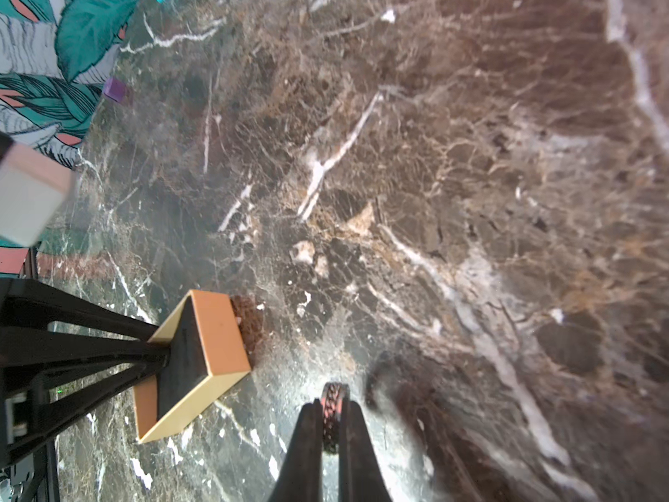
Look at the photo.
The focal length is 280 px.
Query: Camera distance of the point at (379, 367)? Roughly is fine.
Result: 4 inches, roughly.
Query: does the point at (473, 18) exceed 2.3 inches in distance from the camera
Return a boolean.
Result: True
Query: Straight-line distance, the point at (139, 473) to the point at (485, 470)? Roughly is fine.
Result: Around 9 inches, point to point.
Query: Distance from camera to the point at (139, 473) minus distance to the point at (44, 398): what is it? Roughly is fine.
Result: I'd say 2 inches.
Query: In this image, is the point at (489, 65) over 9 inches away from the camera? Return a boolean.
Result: False
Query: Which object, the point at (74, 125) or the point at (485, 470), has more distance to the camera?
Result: It's the point at (74, 125).
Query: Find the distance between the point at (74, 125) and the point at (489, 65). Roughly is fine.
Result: Best guess: 24 inches.
